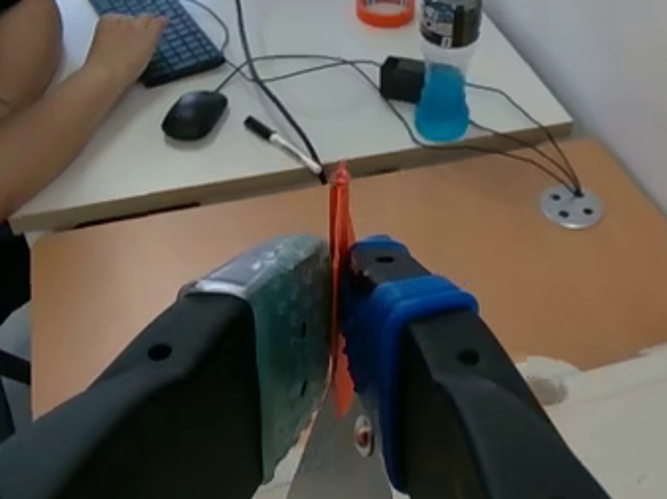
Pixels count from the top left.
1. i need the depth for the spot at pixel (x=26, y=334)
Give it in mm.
Approx. 1598 millimetres.
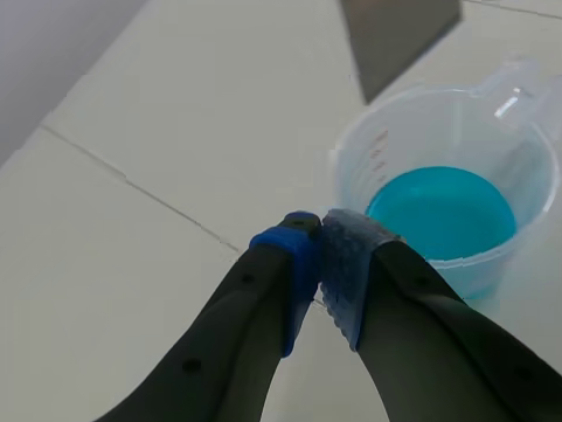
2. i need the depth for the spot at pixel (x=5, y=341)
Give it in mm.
Approx. 341 millimetres.
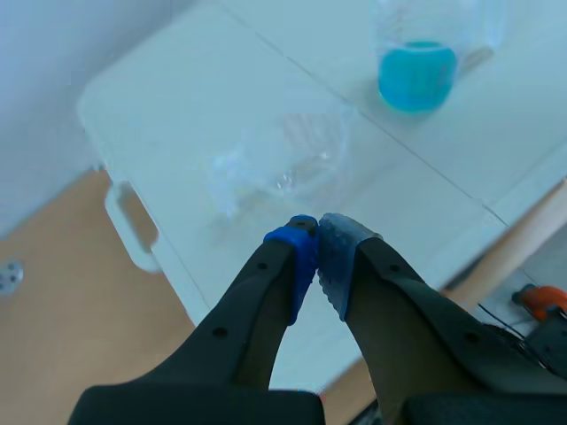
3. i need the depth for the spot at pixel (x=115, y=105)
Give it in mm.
Approx. 498 millimetres.
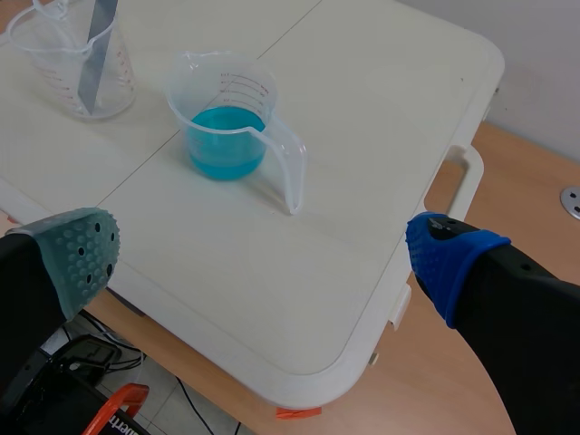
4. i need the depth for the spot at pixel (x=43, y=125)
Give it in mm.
Approx. 372 millimetres.
